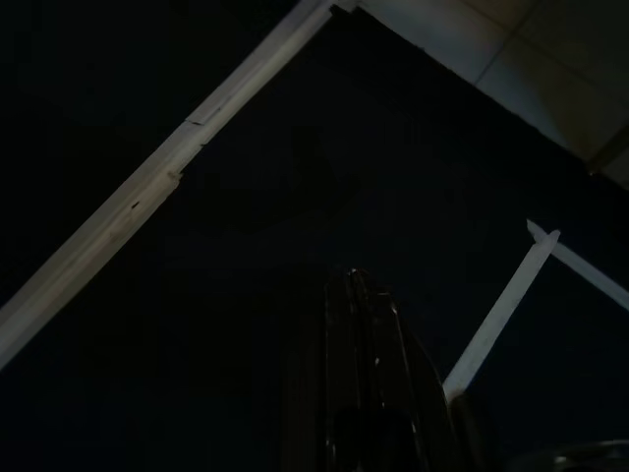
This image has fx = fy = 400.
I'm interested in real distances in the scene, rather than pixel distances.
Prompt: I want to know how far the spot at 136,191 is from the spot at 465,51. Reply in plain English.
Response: Just about 27.1 inches.

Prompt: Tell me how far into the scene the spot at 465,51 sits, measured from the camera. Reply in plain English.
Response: Roughly 31.6 inches from the viewpoint.

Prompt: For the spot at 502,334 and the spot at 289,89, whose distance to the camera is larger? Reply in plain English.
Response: The farther one is the spot at 289,89.

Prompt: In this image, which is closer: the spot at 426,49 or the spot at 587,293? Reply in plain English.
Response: Going with the spot at 587,293.

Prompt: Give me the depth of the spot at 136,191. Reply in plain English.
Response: The camera is 24.6 inches from the spot at 136,191.

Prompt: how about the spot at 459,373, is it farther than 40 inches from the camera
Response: No

